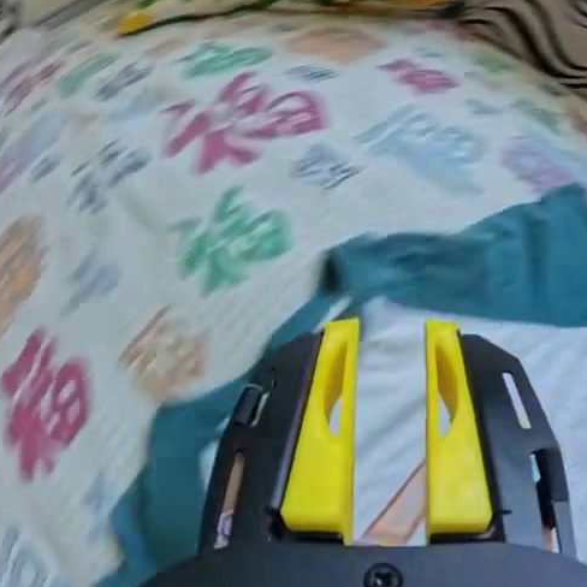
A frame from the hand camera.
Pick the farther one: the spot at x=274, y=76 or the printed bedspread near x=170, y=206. spot at x=274, y=76
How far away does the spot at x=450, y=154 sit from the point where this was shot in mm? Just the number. 352
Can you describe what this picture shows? A black gripper with yellow fingers is held over a white fabric printed with colorful characters, with a teal-edged white cloth lying on it.
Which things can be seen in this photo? gripper, printed fabric, teal-and-white cloth
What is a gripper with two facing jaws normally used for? It is normally used for grasping and holding objects.
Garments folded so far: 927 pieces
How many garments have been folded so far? So far, 927 pieces have been folded.
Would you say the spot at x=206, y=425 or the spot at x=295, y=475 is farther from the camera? spot at x=206, y=425
